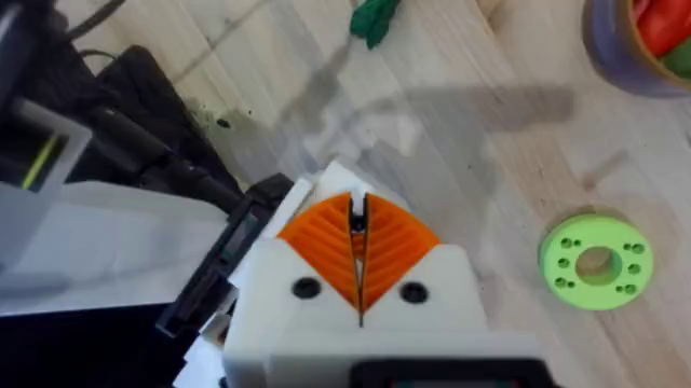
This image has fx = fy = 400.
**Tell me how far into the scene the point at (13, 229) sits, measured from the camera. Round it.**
0.12 m

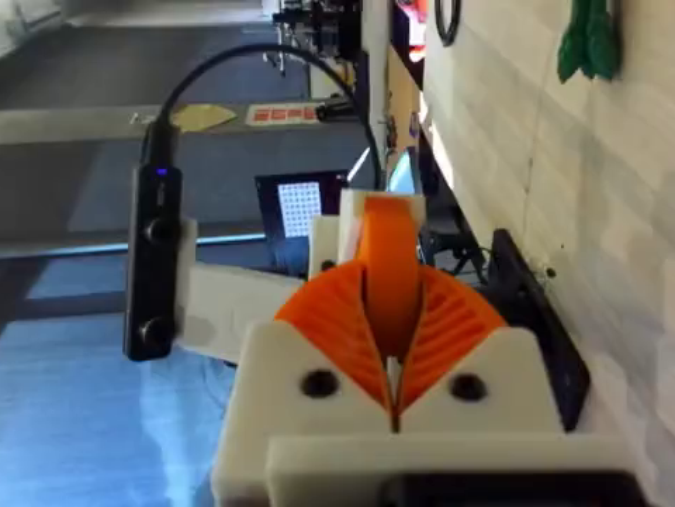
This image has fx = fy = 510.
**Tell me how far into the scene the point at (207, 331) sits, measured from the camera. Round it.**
0.34 m

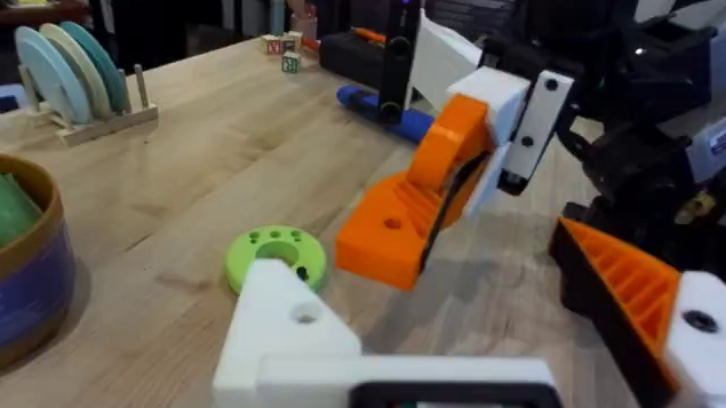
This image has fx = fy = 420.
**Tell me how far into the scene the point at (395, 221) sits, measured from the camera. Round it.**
0.20 m

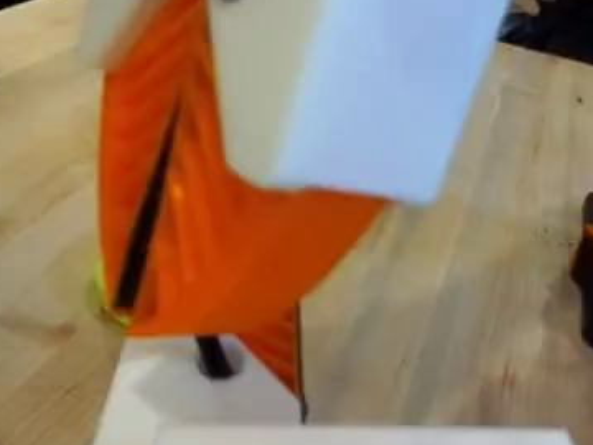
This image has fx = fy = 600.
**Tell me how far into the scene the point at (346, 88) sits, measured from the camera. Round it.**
0.09 m

